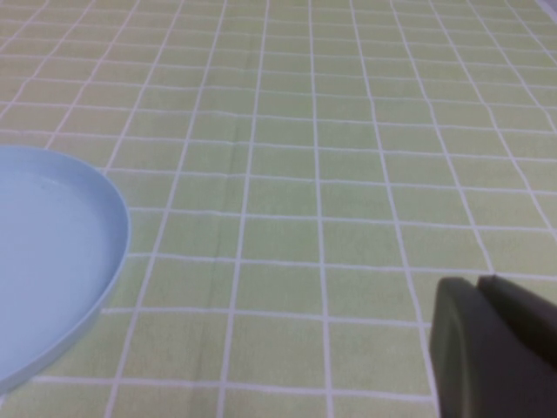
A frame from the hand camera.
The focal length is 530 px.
In this picture, how far from the camera is the empty light blue plate located at (43, 252)?
A) 30.5 centimeters B) 93.7 centimeters C) 53.5 centimeters
=> A) 30.5 centimeters
In this picture, how far from the camera is the spot at pixel (325, 135)?
A) 90.7 centimeters B) 196.8 centimeters C) 41.8 centimeters
=> C) 41.8 centimeters
In this picture, how far from the camera is the spot at pixel (376, 187)?
A) 37.0 centimeters B) 17.1 centimeters C) 7.9 centimeters
=> A) 37.0 centimeters
In this picture, how far from the camera is the spot at pixel (243, 212)?
A) 54.0 centimeters B) 34.4 centimeters
=> B) 34.4 centimeters
In this picture, how far from the camera is the spot at pixel (533, 214)?
A) 35.6 centimeters B) 18.9 centimeters
=> A) 35.6 centimeters
